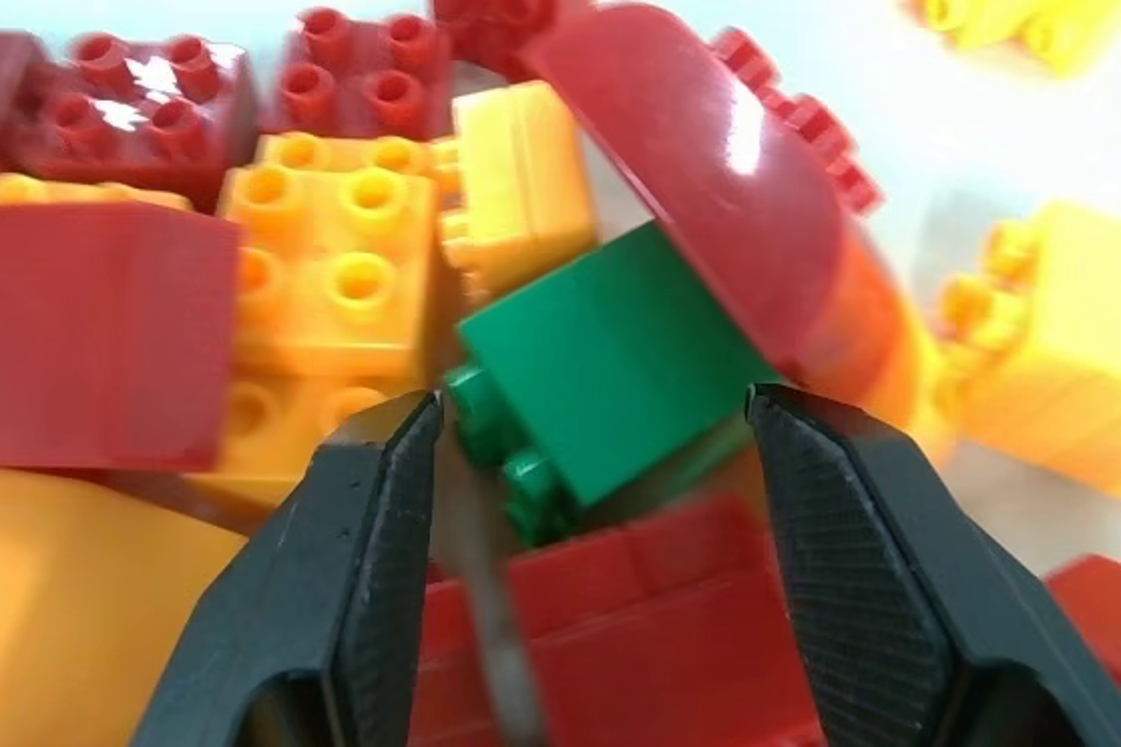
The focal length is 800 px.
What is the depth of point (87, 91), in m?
0.133
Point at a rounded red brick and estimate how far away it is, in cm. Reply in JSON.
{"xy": [732, 191], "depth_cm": 8.5}
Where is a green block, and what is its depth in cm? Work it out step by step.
Position in the image: (621, 372)
Edge pixels: (527, 285), (655, 463)
Size in the image = sqrt((655 - 527)^2 + (463 - 285)^2) = 219 px
Physical size: about 3.1 cm
Distance = focal length * physical size / size in the image = 800 * 3.1 / 219 = 11.3 cm
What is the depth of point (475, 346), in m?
0.108
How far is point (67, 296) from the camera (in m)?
0.092
